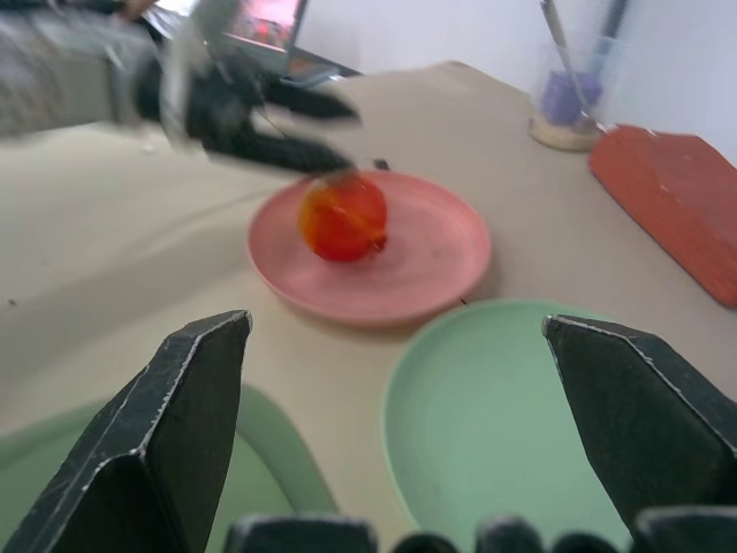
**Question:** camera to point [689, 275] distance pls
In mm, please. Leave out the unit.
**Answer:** 379

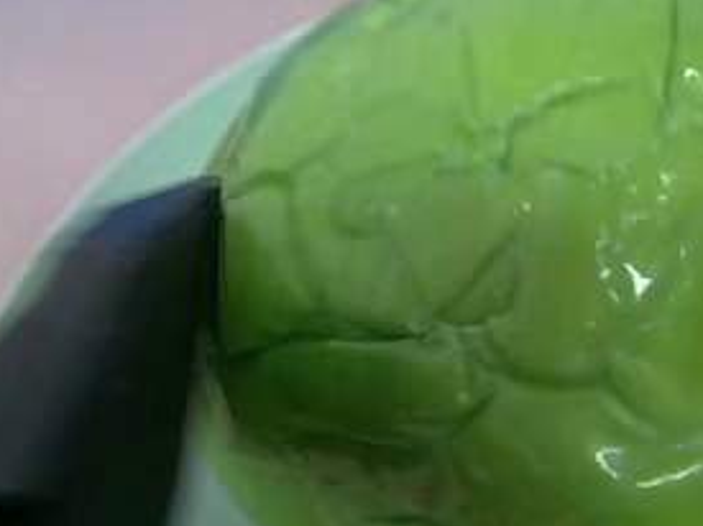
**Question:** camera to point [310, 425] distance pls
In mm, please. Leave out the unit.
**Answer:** 92

